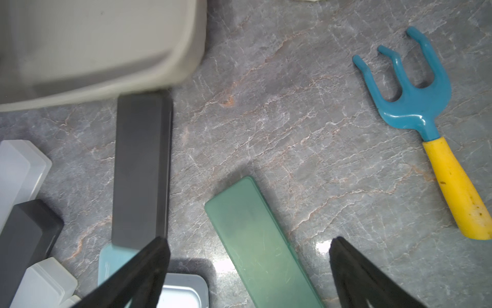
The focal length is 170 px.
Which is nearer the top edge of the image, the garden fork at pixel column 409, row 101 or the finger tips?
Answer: The garden fork at pixel column 409, row 101 is nearer the top of the image than the finger tips.
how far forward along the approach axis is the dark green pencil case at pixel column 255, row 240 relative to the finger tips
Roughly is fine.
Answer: About 7 cm along the axis.
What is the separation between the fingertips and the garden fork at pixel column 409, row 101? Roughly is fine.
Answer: I'd put it at 23 cm.
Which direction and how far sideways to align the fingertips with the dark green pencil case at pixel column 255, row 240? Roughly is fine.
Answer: 1 cm to the right, approximately.
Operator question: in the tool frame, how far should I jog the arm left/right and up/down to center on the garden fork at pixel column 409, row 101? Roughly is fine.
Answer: You'd move 18 cm to the right and 5 cm up.
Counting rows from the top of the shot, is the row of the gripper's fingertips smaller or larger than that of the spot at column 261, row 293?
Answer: The row number is smaller for the gripper's fingertips.
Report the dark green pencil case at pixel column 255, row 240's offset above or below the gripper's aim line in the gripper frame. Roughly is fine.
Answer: The gripper should go 9 cm down.
